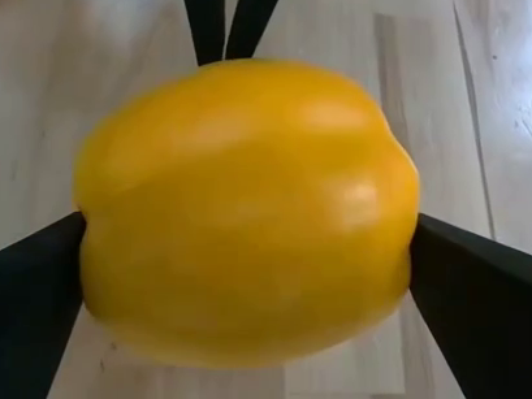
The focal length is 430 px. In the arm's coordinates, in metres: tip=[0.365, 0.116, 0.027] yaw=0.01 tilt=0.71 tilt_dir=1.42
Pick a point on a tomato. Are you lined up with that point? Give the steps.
Tomato: at (247, 196)
Where the gripper would land if it went straight down: (257, 234)
Gap right in the picture ≈ -0.008 m
Gap up in the picture ≈ 0.002 m
Picture right, in the arm's axes = (cos(yaw), sin(yaw)) = (cos(0.01), sin(0.01)) = (1.000, 0.010)
Picture up, in the arm's axes = (-sin(yaw), cos(yaw)) = (-0.010, 1.000)
Move = gap right × picture right + gap up × picture up = -0.008 × (1.000, 0.010) + 0.002 × (-0.010, 1.000) = (-0.008, 0.002) m
Target = tip + move = (0.365, 0.116) + (-0.008, 0.002) = (0.357, 0.118) m
Distance to move = √((-0.008)² + 0.002²) = 0.008 m
Lined up (within 0.02 m)? 0.008 < 0.02, so yes
